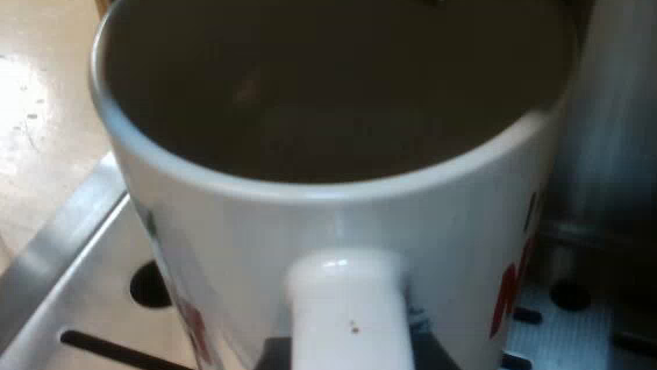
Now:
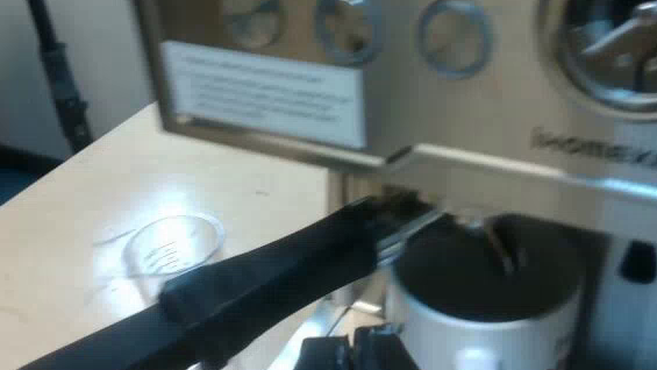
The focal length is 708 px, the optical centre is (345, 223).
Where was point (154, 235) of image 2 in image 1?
out of view
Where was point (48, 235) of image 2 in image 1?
out of view
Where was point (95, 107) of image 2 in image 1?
out of view
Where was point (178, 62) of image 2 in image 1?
out of view
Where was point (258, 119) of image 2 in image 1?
out of view
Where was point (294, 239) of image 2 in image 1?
out of view
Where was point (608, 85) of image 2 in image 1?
out of view
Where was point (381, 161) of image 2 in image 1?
out of view
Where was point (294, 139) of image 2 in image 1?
out of view
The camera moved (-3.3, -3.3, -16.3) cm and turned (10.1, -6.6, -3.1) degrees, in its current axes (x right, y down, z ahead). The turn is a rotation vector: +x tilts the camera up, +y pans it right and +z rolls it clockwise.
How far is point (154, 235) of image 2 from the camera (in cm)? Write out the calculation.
In image 1: out of view, so can't triangulate
Depth ≈ 40.0 cm
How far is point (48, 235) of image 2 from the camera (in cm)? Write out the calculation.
In image 1: out of view, so can't triangulate
Depth ≈ 58.7 cm
